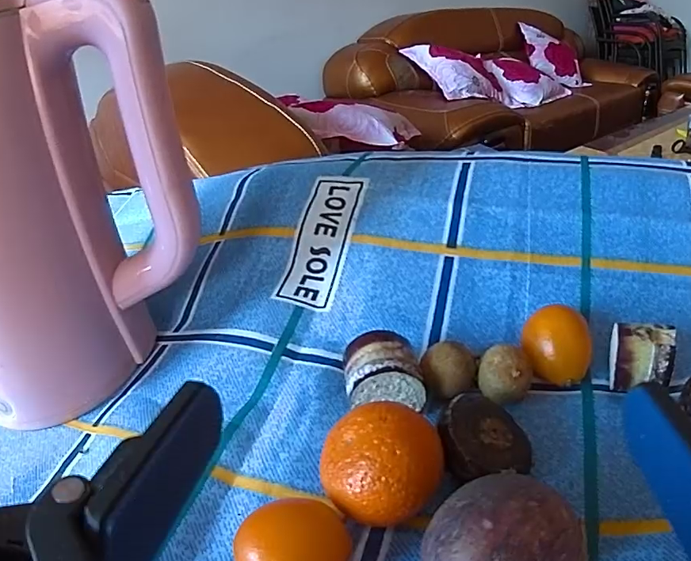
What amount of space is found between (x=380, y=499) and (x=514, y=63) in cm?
256.0

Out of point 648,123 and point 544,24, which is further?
point 544,24

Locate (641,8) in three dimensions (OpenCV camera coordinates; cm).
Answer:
(220.1, -208.9, 276.2)

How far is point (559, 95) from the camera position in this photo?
88.56 inches

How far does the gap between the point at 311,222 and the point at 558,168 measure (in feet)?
0.536

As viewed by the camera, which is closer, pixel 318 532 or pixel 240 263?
pixel 318 532

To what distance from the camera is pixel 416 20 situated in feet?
7.619

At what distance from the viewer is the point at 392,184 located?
308 millimetres

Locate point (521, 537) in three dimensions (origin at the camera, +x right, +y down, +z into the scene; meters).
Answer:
(0.045, 0.071, 0.113)

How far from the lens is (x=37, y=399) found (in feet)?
0.718

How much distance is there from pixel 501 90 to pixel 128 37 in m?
2.243

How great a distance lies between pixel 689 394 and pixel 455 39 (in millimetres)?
2638

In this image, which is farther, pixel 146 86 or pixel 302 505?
pixel 146 86

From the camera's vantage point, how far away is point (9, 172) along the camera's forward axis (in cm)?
18.1

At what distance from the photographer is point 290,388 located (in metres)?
0.236

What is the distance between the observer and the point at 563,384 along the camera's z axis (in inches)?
8.16

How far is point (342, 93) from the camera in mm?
2262
